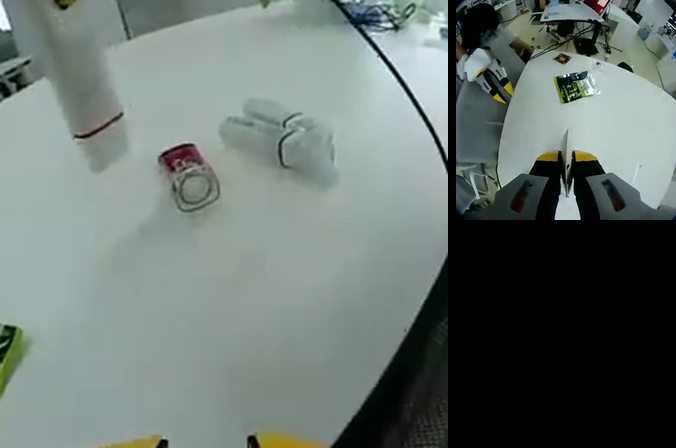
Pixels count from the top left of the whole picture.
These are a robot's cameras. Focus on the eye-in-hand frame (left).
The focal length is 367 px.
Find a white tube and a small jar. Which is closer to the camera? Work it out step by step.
White tube: pixel (61, 24), depth ≈ 17.2 cm
Small jar: pixel (187, 175), depth ≈ 28.6 cm
Compare the depths: 17.2 < 28.6
Closer: white tube
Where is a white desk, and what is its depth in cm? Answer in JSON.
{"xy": [203, 284], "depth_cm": 24.3}
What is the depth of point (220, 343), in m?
0.21
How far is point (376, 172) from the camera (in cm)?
29.4
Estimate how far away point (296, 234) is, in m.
0.26
